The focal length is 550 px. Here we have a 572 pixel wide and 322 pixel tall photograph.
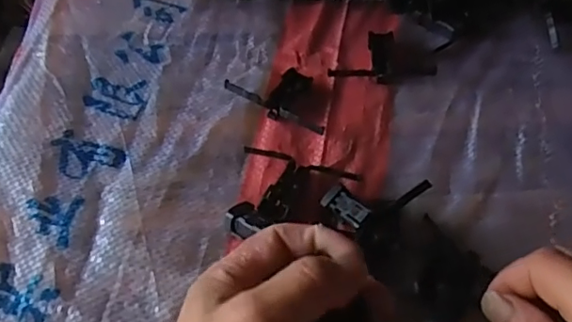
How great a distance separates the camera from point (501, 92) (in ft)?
1.42

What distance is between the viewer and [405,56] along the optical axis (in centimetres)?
44.5

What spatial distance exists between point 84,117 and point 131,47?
0.08m

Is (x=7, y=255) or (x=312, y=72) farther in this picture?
(x=312, y=72)

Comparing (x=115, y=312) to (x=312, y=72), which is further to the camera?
(x=312, y=72)

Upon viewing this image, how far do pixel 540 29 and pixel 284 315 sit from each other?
368 millimetres

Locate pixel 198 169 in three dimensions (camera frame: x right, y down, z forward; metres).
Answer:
(-0.061, 0.006, 0.384)

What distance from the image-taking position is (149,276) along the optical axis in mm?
335

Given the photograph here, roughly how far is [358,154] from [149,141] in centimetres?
15.2

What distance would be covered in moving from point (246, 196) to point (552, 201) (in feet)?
0.69

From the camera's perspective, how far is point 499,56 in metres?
0.45

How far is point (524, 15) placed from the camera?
465 mm

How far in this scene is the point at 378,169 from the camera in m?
0.39

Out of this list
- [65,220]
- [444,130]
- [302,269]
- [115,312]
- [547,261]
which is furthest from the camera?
[444,130]

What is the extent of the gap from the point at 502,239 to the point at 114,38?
342mm

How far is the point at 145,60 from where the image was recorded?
0.45 m

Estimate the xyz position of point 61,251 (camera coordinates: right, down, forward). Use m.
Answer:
(-0.141, 0.057, 0.344)

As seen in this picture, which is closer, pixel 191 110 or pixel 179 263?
pixel 179 263

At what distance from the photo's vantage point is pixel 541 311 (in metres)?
0.25

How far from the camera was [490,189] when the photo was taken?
14.93 inches

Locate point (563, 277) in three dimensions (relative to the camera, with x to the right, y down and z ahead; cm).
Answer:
(12.3, 5.1, 24.2)

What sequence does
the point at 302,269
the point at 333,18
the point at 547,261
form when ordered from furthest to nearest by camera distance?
1. the point at 333,18
2. the point at 547,261
3. the point at 302,269

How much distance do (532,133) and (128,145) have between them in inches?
11.75
